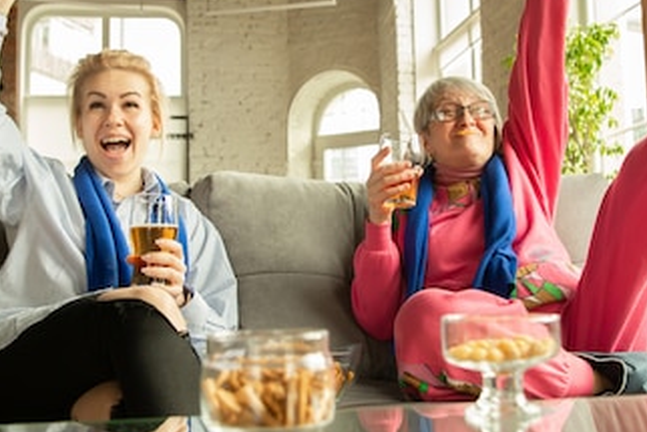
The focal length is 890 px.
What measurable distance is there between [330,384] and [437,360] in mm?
772

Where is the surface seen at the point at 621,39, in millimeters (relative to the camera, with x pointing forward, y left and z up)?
(4808, -1642, 973)

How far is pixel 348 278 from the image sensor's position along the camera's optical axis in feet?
6.74

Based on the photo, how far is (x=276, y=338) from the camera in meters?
0.80

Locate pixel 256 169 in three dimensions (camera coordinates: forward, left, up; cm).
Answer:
(927, 70, 48)

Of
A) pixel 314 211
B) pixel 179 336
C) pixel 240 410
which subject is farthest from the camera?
pixel 314 211

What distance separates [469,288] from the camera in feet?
6.10

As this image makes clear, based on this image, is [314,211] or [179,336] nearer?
[179,336]

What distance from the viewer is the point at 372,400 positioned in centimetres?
169

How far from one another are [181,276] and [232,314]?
0.98 ft

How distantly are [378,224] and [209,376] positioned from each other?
108cm

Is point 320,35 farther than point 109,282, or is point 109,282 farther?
point 320,35

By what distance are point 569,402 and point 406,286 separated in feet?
2.62

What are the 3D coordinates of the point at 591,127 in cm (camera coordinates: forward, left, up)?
(391, -120, 39)

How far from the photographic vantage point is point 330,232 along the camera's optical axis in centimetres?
208

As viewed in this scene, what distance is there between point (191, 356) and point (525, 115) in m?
1.02

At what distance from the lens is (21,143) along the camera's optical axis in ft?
6.01

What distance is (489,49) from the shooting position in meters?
5.98

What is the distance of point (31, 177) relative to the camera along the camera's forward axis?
1801mm

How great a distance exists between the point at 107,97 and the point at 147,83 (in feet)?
0.32

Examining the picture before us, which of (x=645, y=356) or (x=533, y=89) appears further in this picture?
(x=533, y=89)

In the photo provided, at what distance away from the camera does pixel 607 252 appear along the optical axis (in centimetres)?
167

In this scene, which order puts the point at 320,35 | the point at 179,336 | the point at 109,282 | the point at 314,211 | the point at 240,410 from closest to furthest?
1. the point at 240,410
2. the point at 179,336
3. the point at 109,282
4. the point at 314,211
5. the point at 320,35
